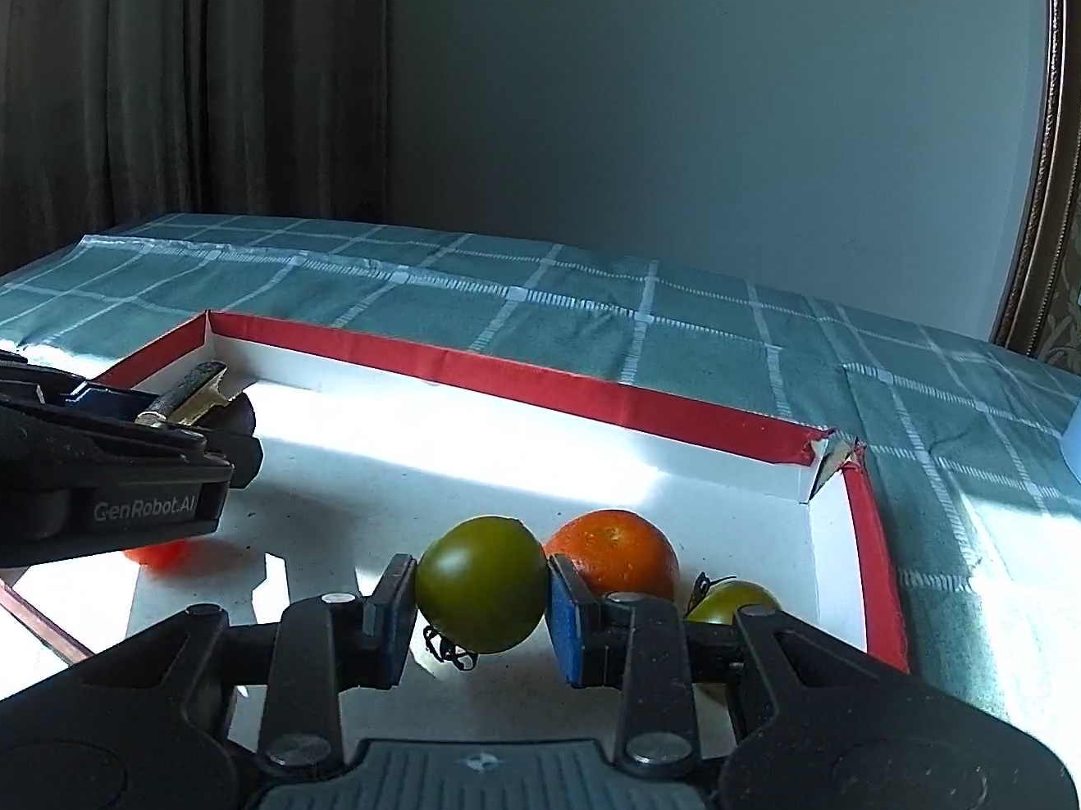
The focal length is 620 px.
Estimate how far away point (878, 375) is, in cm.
36.8
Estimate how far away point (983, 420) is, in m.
0.329
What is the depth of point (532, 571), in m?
0.131
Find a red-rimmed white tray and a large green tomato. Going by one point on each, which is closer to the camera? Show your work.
Red-rimmed white tray: at (388, 440), depth ≈ 26.8 cm
Large green tomato: at (484, 577), depth ≈ 12.7 cm
Depths: 12.7 < 26.8
Closer: large green tomato
